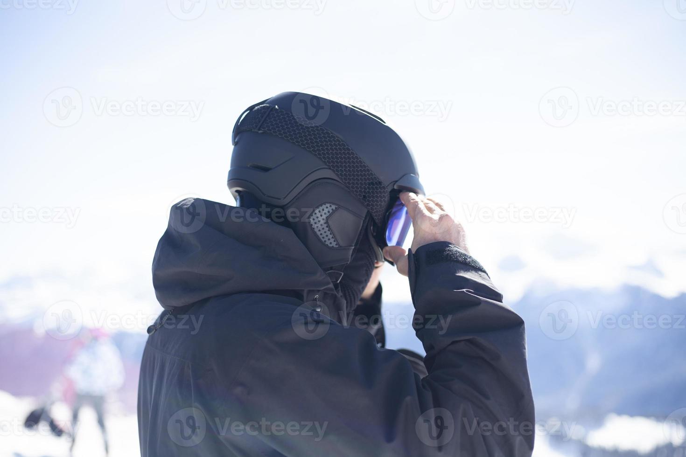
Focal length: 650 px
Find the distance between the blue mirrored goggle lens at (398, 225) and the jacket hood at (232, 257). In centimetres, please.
approximately 33.9 centimetres

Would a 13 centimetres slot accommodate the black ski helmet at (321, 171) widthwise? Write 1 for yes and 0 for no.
0

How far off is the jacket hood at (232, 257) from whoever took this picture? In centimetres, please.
approximately 75.9 centimetres

